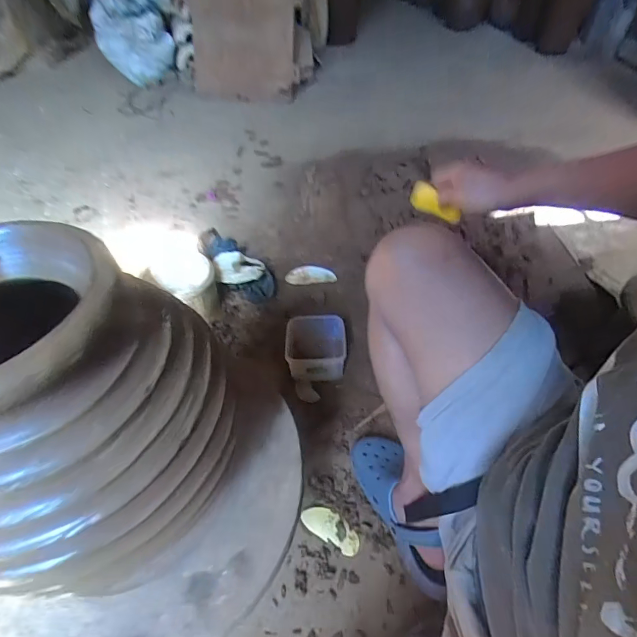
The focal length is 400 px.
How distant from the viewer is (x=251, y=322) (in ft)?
3.277

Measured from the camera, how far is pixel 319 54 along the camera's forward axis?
212.3 cm

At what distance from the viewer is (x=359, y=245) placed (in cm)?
115.0

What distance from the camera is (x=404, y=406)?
20.21 inches

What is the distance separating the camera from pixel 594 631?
207 millimetres

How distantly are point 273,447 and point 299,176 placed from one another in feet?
3.891

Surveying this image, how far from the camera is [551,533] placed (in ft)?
0.905

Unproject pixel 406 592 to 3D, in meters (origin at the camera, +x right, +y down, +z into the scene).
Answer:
(0.141, 0.440, 0.636)

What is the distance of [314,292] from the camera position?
1099 millimetres

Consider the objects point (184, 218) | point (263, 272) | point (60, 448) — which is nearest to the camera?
point (60, 448)

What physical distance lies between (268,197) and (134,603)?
127.6 centimetres

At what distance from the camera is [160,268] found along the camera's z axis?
1464 millimetres

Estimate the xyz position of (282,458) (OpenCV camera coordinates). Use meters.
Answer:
(-0.046, 0.183, 0.517)

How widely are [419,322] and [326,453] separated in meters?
0.429

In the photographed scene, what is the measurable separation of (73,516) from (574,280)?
1.218 meters

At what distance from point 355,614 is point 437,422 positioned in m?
0.385

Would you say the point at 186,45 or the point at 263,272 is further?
the point at 186,45

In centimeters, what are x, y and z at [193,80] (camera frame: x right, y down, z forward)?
(-58.1, -111.0, 184.3)

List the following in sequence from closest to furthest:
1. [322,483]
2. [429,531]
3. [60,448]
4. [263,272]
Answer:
[60,448], [429,531], [322,483], [263,272]

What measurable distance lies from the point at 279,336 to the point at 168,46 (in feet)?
6.165

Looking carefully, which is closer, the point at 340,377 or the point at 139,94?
the point at 340,377

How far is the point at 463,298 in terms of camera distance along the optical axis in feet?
1.484
